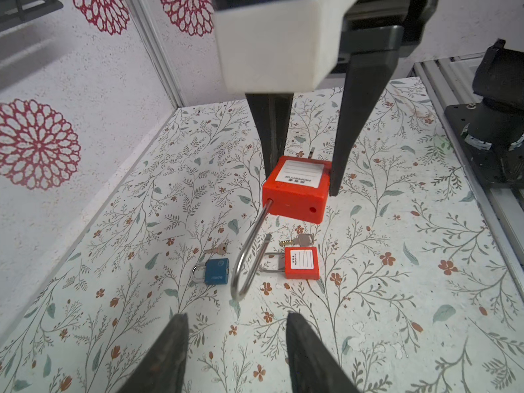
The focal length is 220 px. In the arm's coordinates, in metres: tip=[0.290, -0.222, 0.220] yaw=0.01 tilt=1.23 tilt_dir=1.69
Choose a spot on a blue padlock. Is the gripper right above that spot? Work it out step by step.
Blue padlock: at (216, 271)
Spot straight below the gripper: (290, 383)
Error right in the picture ≈ -0.089 m
Error up in the picture ≈ 0.129 m
Picture right, in the arm's axes = (cos(yaw), sin(yaw)) = (cos(0.01), sin(0.01)) = (1.000, 0.010)
Picture up, in the arm's axes = (-sin(yaw), cos(yaw)) = (-0.010, 1.000)
Move = error right × picture right + error up × picture up = -0.089 × (1.000, 0.010) + 0.129 × (-0.010, 1.000) = (-0.090, 0.128) m
New position = tip + move = (0.290, -0.222) + (-0.090, 0.128) = (0.200, -0.094) m
Distance to move = √((-0.090)² + 0.128²) = 0.156 m
Lined up (within 0.02 m)? 0.156 ≥ 0.02, so no
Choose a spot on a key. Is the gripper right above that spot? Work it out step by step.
Key: at (299, 238)
Spot straight below the gripper: (290, 383)
Error right in the picture ≈ 0.043 m
Error up in the picture ≈ 0.169 m
Picture right, in the arm's axes = (cos(yaw), sin(yaw)) = (cos(0.01), sin(0.01)) = (1.000, 0.010)
Picture up, in the arm's axes = (-sin(yaw), cos(yaw)) = (-0.010, 1.000)
Move = error right × picture right + error up × picture up = 0.043 × (1.000, 0.010) + 0.169 × (-0.010, 1.000) = (0.041, 0.169) m
New position = tip + move = (0.290, -0.222) + (0.041, 0.169) = (0.331, -0.053) m
Distance to move = √(0.041² + 0.169²) = 0.174 m
Lined up (within 0.02 m)? 0.174 ≥ 0.02, so no
